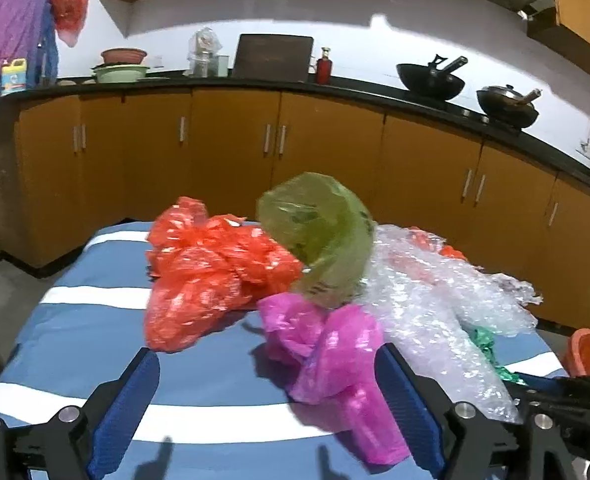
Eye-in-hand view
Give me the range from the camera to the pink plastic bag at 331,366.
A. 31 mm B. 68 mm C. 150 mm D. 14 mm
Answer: C
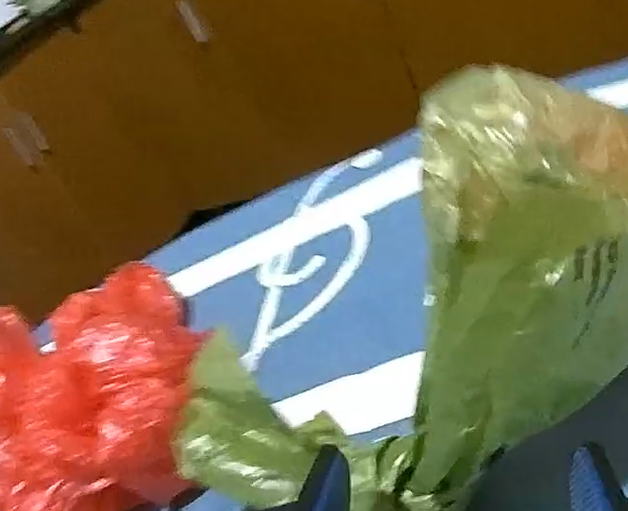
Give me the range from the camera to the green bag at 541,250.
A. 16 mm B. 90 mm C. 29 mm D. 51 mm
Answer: B
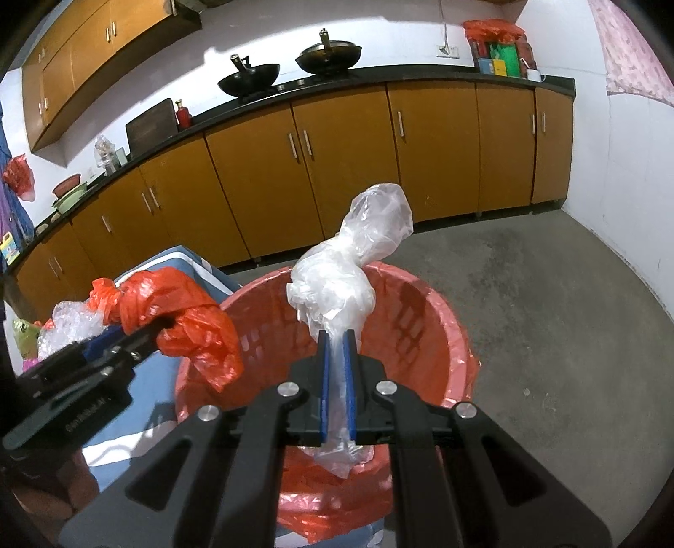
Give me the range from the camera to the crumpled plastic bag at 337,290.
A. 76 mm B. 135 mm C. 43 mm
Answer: B
